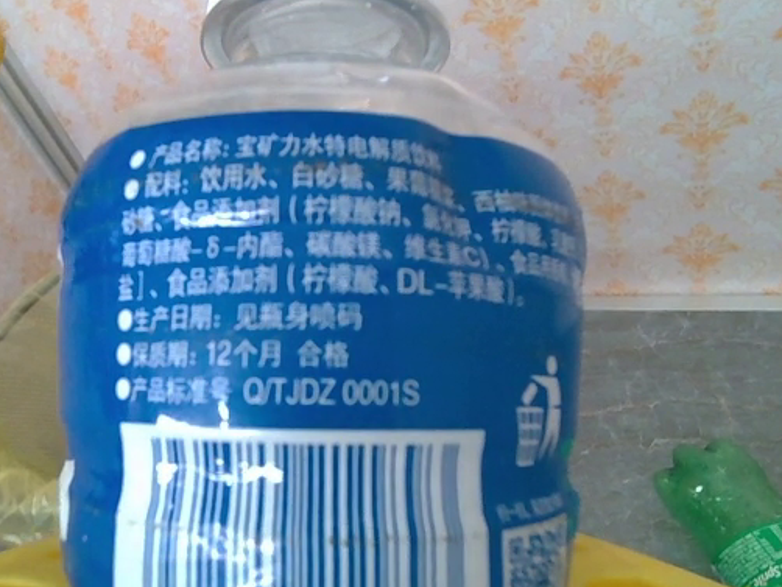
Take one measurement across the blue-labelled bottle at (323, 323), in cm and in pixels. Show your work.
True size: about 5.5 cm
Edges: (61, 323), (580, 323)
Size in the image = 580 - 61 = 519 px
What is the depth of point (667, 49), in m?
0.46
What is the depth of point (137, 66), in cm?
67.3
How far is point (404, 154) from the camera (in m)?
0.06
